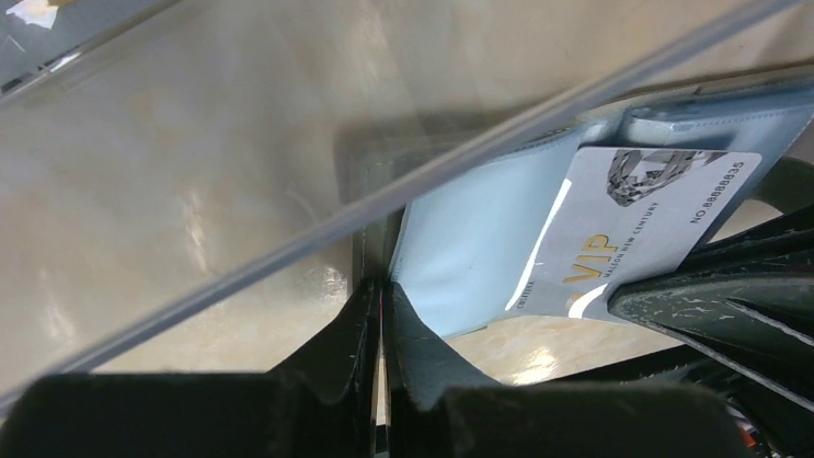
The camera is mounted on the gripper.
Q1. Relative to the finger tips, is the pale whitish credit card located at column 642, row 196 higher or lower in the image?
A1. higher

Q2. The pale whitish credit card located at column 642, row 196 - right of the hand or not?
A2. yes

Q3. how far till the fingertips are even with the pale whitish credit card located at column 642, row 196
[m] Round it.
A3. about 0.02 m

